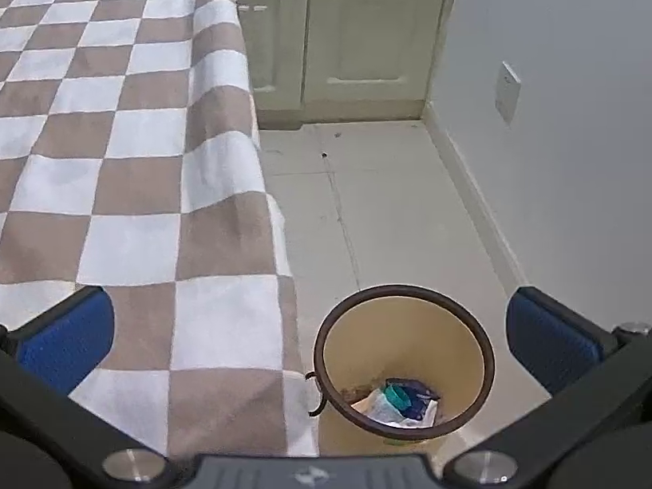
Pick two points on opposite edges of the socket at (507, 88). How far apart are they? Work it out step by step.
Real size ≈ 10.6 cm
Endpoints: (502, 117), (511, 67)
Size in the image = sqrt((511 - 502)^2 + (117 - 67)^2) = 51 px
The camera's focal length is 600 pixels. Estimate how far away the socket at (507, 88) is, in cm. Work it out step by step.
Depth = focal length * real size / size in the image = 600 * 10.6 / 51 = 124.7 cm
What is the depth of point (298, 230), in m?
1.297
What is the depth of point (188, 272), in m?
0.220
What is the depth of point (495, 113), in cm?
125.6
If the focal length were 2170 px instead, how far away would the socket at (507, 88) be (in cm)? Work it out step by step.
Depth = focal length * real size / size in the image = 2170 * 10.6 / 51 = 451.0 cm
